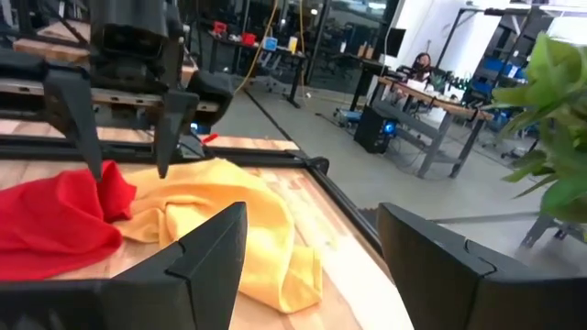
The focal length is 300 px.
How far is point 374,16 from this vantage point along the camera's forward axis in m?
5.050

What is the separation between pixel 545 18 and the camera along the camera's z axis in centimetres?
425.0

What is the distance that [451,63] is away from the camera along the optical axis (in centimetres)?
465.3

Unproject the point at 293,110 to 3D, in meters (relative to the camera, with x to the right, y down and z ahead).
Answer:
(0.021, -0.822, 4.633)

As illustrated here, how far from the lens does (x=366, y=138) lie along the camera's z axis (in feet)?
12.761

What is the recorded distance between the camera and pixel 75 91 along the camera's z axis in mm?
218

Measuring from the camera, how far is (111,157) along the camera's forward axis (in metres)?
0.630

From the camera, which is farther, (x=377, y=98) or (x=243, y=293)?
(x=377, y=98)

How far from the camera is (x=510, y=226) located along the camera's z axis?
2.904 meters

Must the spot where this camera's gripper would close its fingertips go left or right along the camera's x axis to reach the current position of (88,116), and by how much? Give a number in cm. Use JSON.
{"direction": "left", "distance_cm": 16.1}

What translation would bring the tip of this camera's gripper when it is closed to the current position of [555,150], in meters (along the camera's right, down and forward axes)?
(0.165, -0.027, 0.087)

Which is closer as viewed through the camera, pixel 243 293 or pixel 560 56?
pixel 560 56

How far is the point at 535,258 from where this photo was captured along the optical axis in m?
2.498

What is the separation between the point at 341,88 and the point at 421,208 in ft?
10.865

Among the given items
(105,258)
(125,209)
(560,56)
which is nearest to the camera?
(560,56)

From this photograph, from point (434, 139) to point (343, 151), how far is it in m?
1.030

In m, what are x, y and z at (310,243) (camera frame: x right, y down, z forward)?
(0.035, 0.150, 0.563)

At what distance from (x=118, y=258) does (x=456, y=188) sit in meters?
3.741

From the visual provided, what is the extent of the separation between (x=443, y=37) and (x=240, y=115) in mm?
3457

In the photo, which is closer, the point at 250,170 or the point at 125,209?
the point at 125,209

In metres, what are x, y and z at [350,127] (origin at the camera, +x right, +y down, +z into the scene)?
(0.903, -0.545, 4.567)

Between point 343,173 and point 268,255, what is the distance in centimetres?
268.5

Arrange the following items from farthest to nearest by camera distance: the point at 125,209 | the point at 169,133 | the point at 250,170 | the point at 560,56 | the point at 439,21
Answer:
the point at 439,21 > the point at 250,170 > the point at 125,209 > the point at 169,133 > the point at 560,56

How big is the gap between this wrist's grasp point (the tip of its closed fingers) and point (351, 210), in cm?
59.0

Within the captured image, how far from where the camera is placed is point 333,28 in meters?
5.046

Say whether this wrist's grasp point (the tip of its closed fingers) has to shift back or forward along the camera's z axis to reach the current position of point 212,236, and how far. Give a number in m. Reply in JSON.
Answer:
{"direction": "back", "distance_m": 0.033}

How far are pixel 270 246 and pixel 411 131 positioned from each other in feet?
13.014
